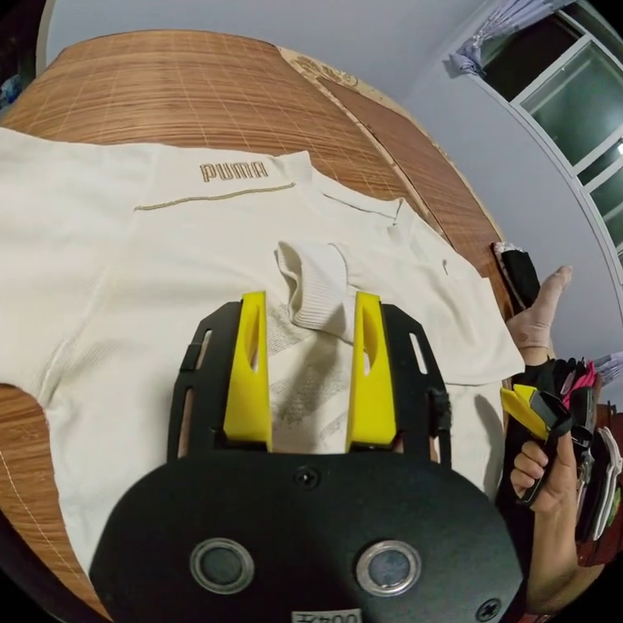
The estimated depth of pixel (x=427, y=150) from the camera is 30 inches.
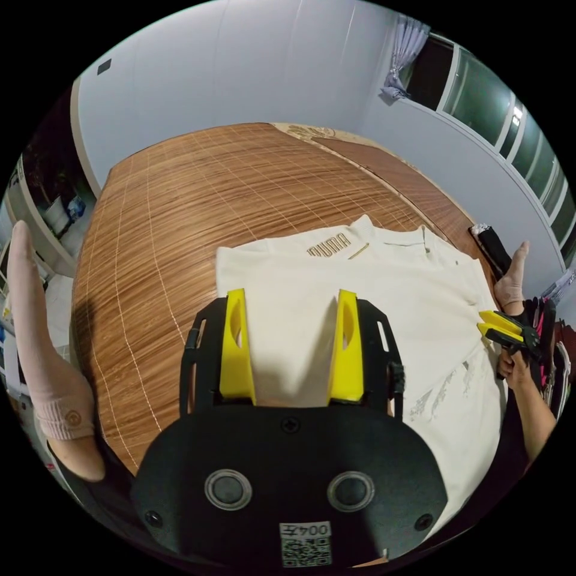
The estimated depth of pixel (x=180, y=291) from the camera is 7 inches.
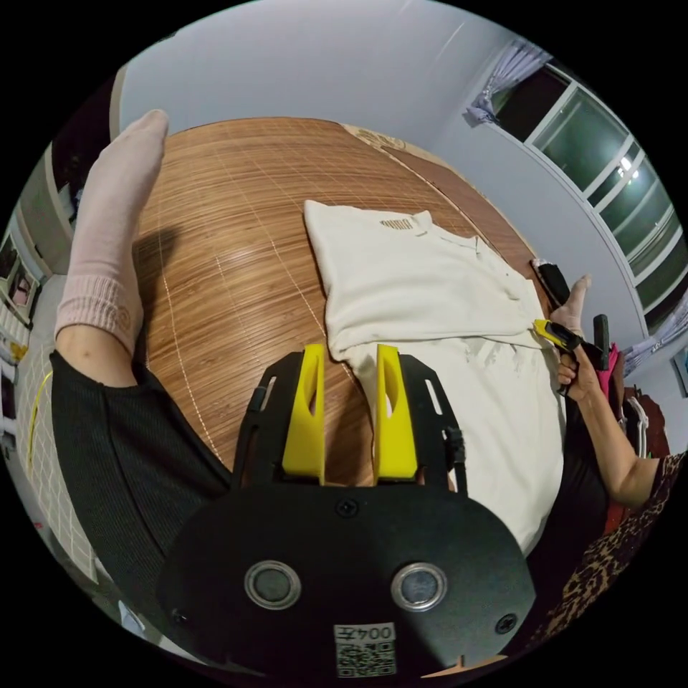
The estimated depth of pixel (x=461, y=375) from the camera is 10 inches.
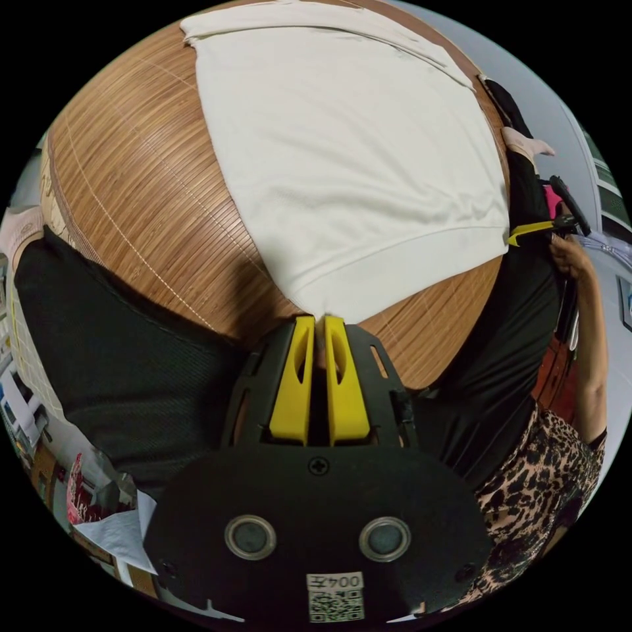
The estimated depth of pixel (x=237, y=243) from the camera is 6 inches.
